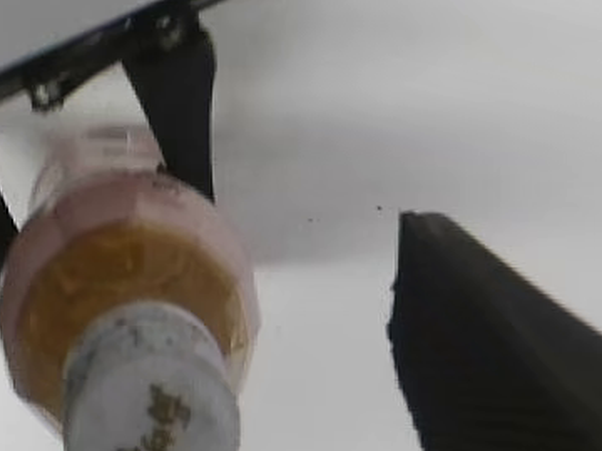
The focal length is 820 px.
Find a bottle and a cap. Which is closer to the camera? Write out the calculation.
Bottle: pixel (124, 271), depth ≈ 17.1 cm
Cap: pixel (151, 433), depth ≈ 13.3 cm
Compare the depths: 13.3 < 17.1
Closer: cap
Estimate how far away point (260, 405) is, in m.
0.357
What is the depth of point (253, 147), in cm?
35.4
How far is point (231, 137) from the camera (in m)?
0.353
